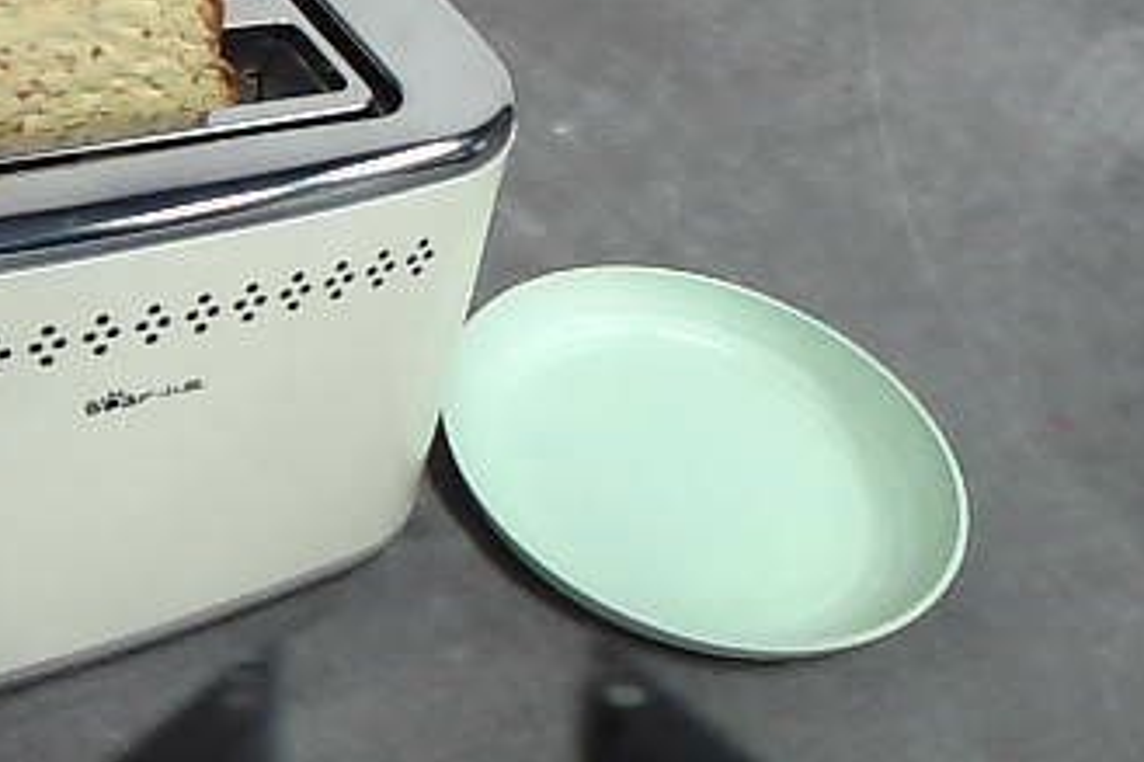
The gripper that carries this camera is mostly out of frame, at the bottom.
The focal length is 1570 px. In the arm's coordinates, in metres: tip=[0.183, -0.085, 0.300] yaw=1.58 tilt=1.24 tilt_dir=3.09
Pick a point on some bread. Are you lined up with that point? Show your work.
Bread: at (19, 40)
Going straight down, the gripper lands: below the image
Offset right in the image: about -0.082 m
Offset up in the image: about 0.254 m
Image right, in the arm's axes = (cos(yaw), sin(yaw)) = (cos(1.58), sin(1.58)) = (-0.009, 1.000)
Image up, in the arm's axes = (-sin(yaw), cos(yaw)) = (-1.000, -0.009)
Move = offset right * image right + offset up * image up = -0.082 * (-0.009, 1.000) + 0.254 * (-1.000, -0.009) = (-0.253, -0.084) m
Target = tip + move = (0.183, -0.085) + (-0.253, -0.084) = (-0.070, -0.169) m
Distance to move = sqrt((-0.253)^2 + (-0.084)^2) = 0.267 m
Lined up (within 0.02 m)? 0.267 >= 0.02, so no
